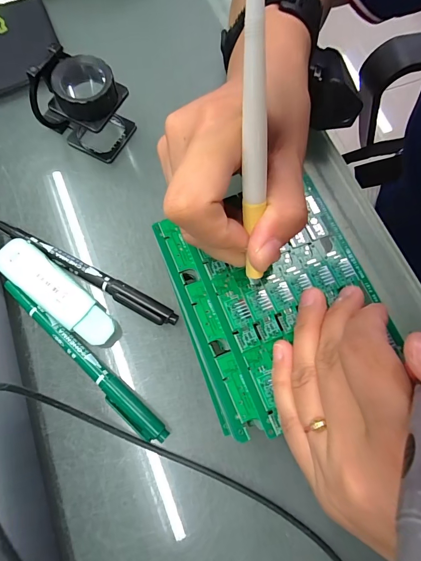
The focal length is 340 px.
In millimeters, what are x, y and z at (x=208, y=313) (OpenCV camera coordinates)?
(-1, 18, 186)

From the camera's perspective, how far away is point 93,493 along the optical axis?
18.8 cm

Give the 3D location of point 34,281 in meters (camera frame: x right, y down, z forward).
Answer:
(-0.108, 0.001, 0.202)

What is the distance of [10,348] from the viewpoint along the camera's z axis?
0.204 metres

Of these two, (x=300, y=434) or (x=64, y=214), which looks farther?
(x=64, y=214)

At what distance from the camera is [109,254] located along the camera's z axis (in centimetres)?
23.0

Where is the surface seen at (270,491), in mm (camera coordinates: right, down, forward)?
(34, 118, 190)

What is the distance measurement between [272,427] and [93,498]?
0.110m

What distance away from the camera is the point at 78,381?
20.5cm

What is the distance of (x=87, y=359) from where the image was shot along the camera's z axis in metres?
0.199

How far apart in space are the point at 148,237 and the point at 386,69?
47.8 centimetres

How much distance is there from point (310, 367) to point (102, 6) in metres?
0.359

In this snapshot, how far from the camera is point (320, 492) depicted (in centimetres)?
14.2

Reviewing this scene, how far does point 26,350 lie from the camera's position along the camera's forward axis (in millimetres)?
209

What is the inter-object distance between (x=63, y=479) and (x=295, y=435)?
135mm

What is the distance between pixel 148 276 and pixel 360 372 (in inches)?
5.67

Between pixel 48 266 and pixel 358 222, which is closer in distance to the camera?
pixel 48 266

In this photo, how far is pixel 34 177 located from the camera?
24.7 cm

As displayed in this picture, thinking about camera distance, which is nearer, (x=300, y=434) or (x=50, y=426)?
(x=300, y=434)

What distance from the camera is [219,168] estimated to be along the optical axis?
129 millimetres

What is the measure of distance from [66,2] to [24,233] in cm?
23.4

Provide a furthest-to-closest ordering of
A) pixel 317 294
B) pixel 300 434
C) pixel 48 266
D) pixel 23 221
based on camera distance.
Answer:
pixel 23 221 > pixel 48 266 > pixel 317 294 > pixel 300 434

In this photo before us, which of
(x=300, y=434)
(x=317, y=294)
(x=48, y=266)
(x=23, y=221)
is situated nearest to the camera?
(x=300, y=434)
